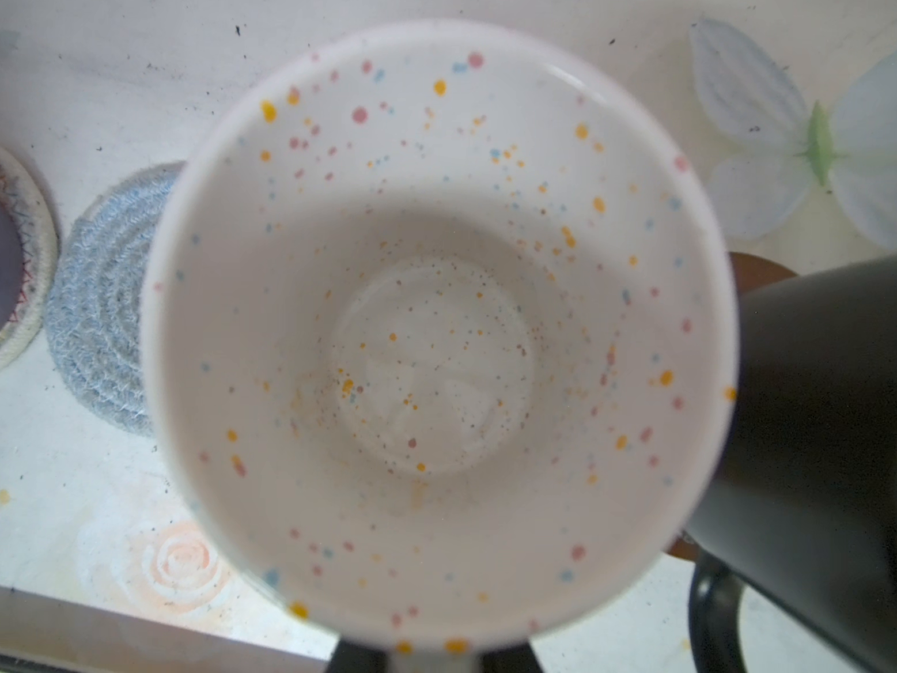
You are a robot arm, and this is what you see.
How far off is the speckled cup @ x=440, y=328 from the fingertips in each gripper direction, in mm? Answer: 5 mm to the right; 30 mm up; 66 mm forward
